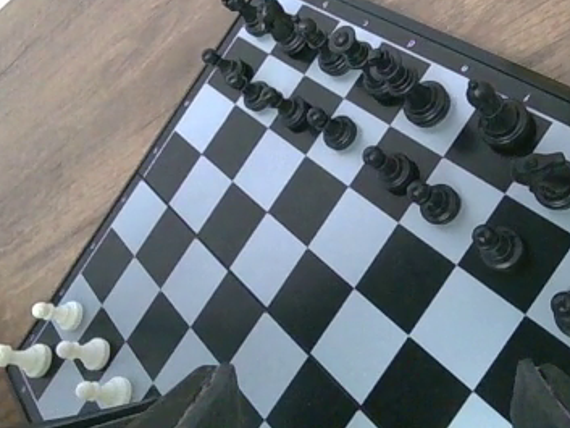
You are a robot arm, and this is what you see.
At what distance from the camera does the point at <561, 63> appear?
241 mm.

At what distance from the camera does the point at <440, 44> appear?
262 mm.

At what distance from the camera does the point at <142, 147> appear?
402 mm.

